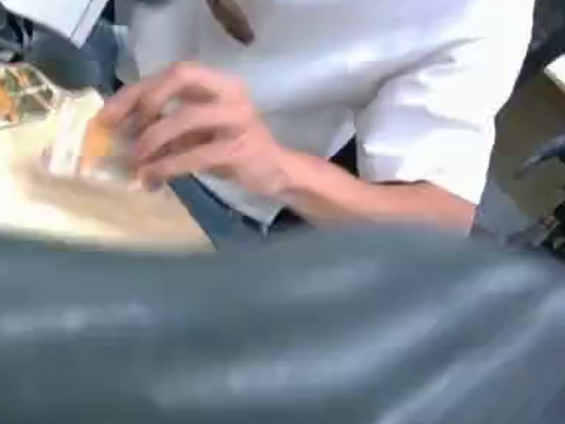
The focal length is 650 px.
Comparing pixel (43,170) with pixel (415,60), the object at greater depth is pixel (415,60).
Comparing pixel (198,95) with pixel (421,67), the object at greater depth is pixel (421,67).
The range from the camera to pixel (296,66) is 68.3 centimeters.
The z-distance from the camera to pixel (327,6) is 65.3 centimeters.
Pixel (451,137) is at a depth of 63.1 centimeters.
